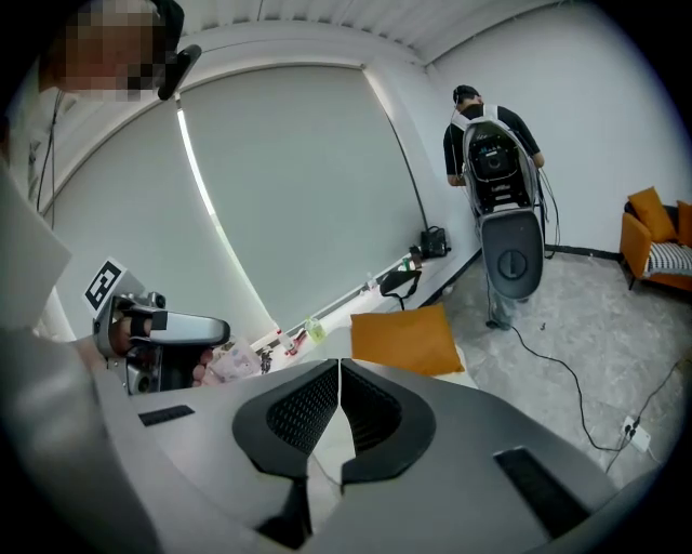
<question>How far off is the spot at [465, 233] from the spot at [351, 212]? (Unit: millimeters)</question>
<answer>1354 millimeters</answer>
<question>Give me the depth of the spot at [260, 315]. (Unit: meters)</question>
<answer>1.065 meters</answer>
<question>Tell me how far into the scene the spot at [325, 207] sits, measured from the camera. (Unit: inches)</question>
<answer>42.6 inches</answer>
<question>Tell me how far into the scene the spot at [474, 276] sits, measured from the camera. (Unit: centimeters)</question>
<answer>149.2 centimeters</answer>
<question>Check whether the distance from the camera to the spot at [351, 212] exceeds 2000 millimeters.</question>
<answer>no</answer>
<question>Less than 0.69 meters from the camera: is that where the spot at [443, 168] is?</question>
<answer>no</answer>
